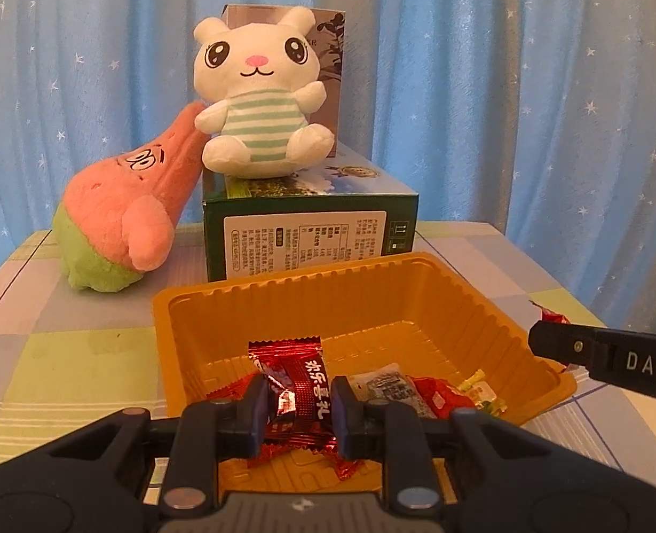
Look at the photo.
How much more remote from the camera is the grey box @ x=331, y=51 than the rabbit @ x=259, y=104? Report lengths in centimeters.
8

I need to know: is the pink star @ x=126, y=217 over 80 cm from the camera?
no

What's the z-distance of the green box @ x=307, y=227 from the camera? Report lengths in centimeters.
36

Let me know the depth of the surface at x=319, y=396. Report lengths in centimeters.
15

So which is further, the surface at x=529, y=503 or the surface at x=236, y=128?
surface at x=236, y=128

